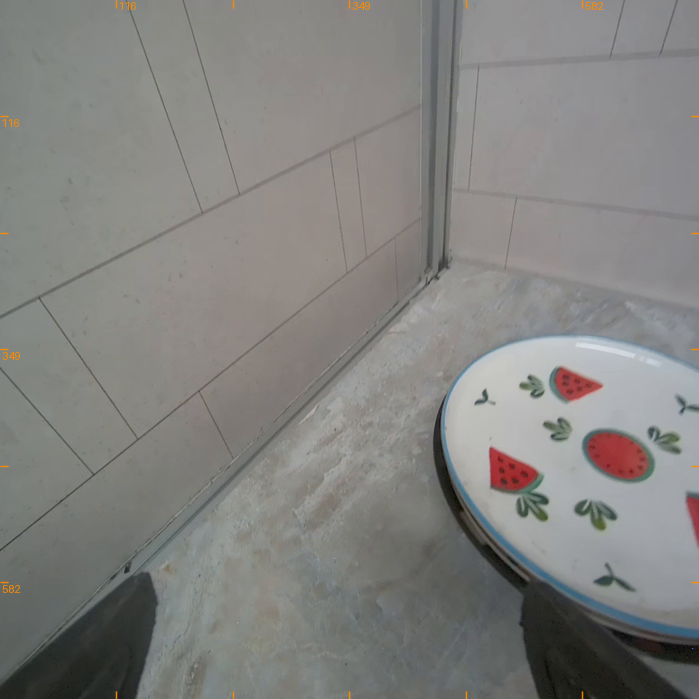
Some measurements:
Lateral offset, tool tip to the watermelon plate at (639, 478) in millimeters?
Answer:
190mm right
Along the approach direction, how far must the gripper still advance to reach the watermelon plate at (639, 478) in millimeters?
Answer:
125mm
